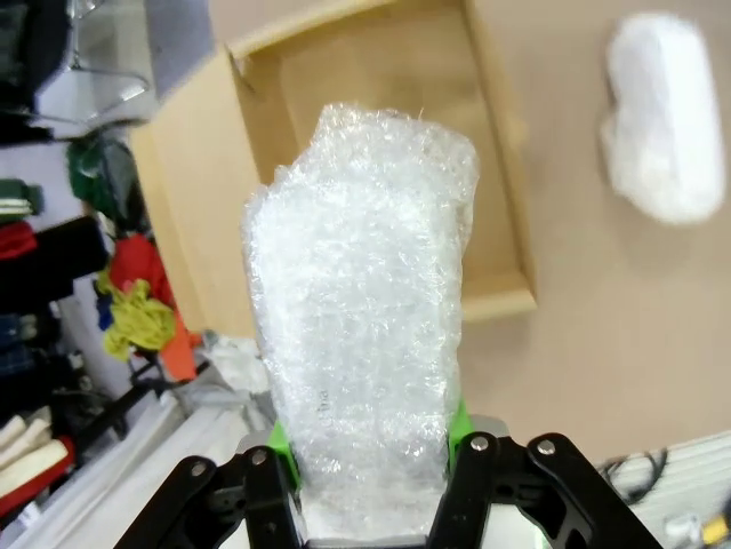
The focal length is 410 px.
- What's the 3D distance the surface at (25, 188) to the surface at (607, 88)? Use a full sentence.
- The surface at (25, 188) and the surface at (607, 88) are 1.151 m apart.
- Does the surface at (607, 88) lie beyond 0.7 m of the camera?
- no
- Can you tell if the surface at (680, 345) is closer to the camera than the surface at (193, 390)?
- yes
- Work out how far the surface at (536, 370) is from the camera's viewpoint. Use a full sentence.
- The camera sees the surface at (536, 370) at a depth of 0.391 m.
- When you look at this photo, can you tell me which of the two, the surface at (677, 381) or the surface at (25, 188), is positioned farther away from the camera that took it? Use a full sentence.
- Of the surface at (677, 381) and the surface at (25, 188), the one farther from the camera is the surface at (25, 188).
